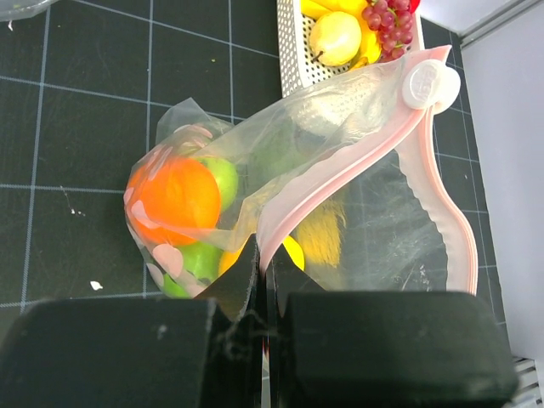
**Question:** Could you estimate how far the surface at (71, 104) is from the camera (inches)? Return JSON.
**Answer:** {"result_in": 13.6}

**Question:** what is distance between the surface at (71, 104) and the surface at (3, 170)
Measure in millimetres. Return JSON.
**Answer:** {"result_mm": 92}

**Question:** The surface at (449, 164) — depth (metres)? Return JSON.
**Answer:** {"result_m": 0.647}

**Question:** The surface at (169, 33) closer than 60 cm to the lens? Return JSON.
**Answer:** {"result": true}

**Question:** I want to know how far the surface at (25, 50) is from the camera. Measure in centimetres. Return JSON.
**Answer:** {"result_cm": 33.3}

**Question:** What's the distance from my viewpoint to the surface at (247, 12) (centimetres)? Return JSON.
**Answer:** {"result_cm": 47.8}

